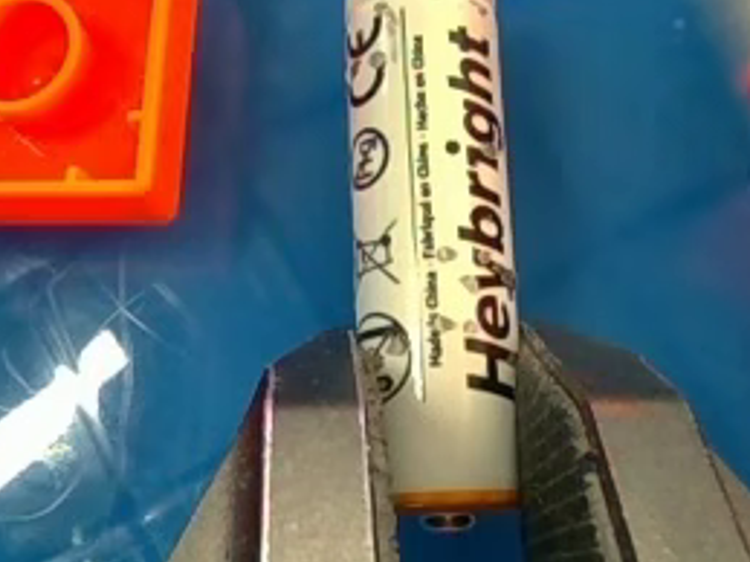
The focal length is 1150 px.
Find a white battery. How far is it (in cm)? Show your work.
Position in the image: (430, 210)
Endpoints: (353, 239), (509, 232)
Size in the image = √((509 − 353)² + (239 − 232)²) = 156 px
Actual size ≈ 1.4 cm
Depth = focal length × actual size / size in the image = 1150 × 1.4 / 156 = 10.3 cm
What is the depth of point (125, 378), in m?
0.119
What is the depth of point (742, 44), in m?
0.113
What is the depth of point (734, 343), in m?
0.107
